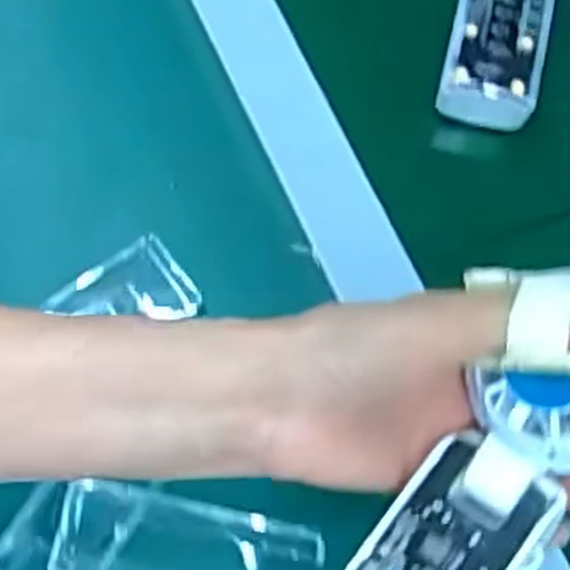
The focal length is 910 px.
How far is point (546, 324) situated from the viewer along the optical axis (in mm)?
264

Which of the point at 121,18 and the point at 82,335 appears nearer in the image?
the point at 82,335

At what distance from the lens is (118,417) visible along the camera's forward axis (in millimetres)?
279

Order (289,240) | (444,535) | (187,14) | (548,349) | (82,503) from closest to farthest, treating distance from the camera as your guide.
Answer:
(548,349), (444,535), (82,503), (289,240), (187,14)

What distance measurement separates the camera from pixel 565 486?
300 mm

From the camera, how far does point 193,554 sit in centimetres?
37.9

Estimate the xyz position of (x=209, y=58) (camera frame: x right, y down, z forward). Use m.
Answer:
(-0.039, -0.115, 0.470)

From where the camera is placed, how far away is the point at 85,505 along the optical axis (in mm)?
381

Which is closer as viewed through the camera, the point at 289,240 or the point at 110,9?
the point at 289,240

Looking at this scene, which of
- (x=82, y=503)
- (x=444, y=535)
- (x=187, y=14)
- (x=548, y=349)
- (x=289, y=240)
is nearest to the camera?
(x=548, y=349)

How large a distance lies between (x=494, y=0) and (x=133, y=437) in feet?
0.975

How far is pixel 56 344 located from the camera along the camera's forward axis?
28.3cm

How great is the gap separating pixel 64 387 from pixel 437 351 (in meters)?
0.114

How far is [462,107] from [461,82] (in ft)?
0.039

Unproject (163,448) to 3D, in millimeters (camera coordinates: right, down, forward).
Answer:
(-39, 52, 286)

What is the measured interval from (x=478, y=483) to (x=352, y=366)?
0.069 meters

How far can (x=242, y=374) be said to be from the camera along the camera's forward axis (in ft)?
0.911

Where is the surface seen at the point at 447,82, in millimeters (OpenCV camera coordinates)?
(78, -97, 446)

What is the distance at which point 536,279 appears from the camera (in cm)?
27.4

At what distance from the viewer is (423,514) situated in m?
0.304

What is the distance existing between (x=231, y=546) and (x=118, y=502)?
0.052m

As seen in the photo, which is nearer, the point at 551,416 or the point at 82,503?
the point at 551,416

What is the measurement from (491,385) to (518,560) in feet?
0.187
